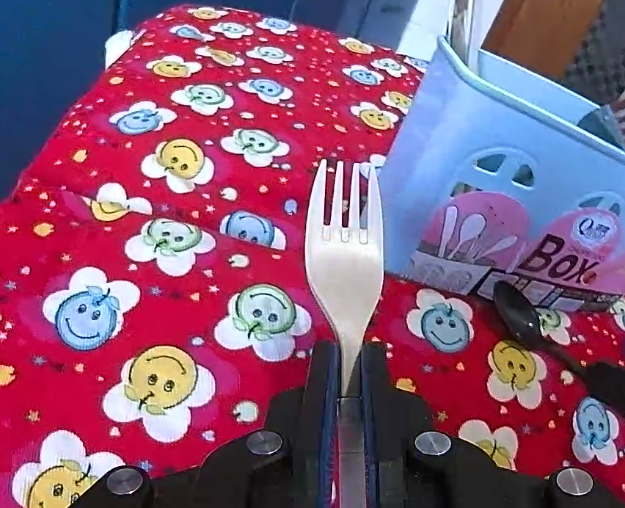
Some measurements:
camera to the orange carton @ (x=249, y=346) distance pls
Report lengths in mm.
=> Not visible.
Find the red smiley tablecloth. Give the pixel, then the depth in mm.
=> (x=129, y=248), 194 mm
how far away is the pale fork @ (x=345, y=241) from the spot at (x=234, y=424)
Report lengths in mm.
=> Approximately 77 mm.
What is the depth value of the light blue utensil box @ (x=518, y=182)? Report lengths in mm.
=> Approximately 184 mm.
